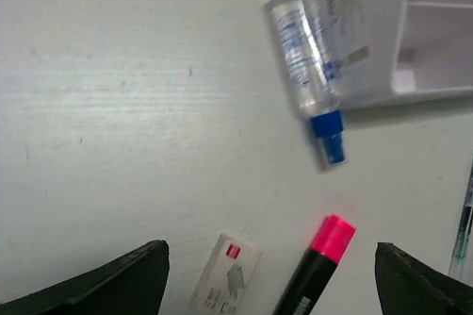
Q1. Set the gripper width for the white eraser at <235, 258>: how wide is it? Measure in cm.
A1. A gripper closing on the white eraser at <235, 258> needs an opening of about 3.1 centimeters.

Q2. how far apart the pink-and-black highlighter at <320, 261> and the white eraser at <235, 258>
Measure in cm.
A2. The vector from the pink-and-black highlighter at <320, 261> to the white eraser at <235, 258> has a length of 6.9 centimeters.

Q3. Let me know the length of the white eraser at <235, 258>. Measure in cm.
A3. The estimated length of the white eraser at <235, 258> is 5.4 centimeters.

